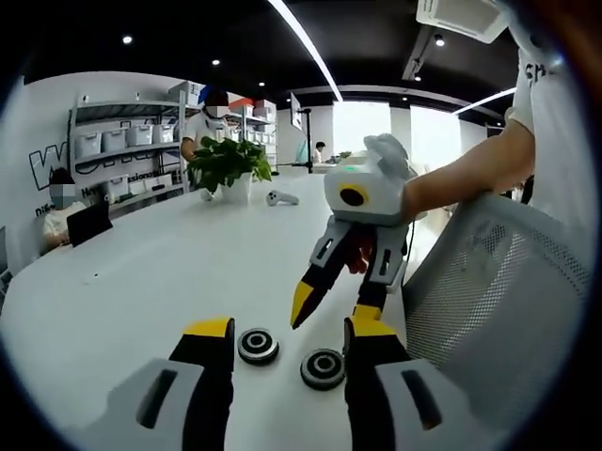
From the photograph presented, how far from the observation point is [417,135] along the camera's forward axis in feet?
14.668

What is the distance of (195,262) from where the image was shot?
36.1cm

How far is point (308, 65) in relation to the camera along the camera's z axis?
330.4 centimetres

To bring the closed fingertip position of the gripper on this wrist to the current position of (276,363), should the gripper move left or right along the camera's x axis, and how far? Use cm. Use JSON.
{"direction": "left", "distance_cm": 2.4}

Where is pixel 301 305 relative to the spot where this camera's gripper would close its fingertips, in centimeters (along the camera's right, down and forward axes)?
(0.1, 2.0, 7.6)

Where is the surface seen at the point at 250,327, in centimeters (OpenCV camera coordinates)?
(-5.6, 12.1, 21.7)

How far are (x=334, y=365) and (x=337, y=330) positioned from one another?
0.063 metres

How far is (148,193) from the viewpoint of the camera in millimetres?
1791

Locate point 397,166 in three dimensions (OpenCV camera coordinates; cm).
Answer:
(8.9, -5.5, 15.3)

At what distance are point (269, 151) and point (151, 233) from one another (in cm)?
444.2

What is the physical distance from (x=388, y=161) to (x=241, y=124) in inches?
154.04

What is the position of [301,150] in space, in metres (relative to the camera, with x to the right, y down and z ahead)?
(0.056, -0.888, 2.149)

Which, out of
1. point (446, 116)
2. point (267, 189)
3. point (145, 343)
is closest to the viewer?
point (145, 343)

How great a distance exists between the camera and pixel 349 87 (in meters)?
4.052

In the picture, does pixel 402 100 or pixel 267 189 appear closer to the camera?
pixel 267 189

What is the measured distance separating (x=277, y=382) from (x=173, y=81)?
151.59 inches

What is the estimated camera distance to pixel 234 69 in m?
3.014

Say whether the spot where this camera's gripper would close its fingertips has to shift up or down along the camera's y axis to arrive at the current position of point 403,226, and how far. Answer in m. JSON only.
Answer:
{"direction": "up", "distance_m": 0.060}

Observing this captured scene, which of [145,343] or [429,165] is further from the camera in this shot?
[429,165]

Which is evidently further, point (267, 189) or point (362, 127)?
point (362, 127)

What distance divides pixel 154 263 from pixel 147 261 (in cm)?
2.8

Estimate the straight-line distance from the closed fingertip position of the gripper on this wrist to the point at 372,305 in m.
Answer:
0.076

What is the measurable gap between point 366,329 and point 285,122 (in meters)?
6.021

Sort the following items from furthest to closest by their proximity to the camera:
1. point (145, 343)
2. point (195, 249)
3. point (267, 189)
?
point (267, 189)
point (195, 249)
point (145, 343)

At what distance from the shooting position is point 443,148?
4.206 m

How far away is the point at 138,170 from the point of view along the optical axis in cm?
203.5

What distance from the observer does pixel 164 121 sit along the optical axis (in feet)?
7.208
